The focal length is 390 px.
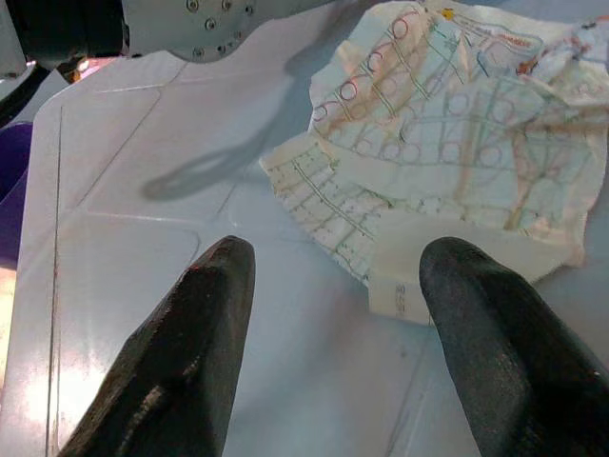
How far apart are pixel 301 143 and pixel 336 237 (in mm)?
51

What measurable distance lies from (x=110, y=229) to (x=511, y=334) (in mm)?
209

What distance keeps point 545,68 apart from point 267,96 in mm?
141

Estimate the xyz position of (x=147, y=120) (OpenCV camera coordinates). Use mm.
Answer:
(-107, -72, 267)

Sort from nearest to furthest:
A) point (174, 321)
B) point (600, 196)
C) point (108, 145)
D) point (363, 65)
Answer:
point (174, 321), point (600, 196), point (363, 65), point (108, 145)

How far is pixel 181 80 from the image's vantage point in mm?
279

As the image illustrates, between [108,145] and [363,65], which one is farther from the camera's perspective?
[108,145]

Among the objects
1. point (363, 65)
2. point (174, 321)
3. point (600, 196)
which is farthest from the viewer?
point (363, 65)

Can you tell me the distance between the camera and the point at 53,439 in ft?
0.50

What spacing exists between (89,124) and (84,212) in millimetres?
101

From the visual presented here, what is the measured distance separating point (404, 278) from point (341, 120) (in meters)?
0.08

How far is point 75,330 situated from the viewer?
182mm

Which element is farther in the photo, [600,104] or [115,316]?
[115,316]

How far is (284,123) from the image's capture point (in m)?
0.21

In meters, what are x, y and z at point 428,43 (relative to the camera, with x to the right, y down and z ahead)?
(0.055, -0.078, 0.165)

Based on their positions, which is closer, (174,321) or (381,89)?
(174,321)

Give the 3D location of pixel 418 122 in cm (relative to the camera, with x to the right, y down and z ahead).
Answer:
(4.7, -4.1, 15.6)

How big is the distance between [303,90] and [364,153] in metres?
0.08

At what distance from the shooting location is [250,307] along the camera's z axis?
0.10 meters

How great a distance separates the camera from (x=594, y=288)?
0.11m

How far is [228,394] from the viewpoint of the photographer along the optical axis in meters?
0.08

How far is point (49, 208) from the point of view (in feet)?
0.84

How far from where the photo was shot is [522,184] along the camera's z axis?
0.423ft
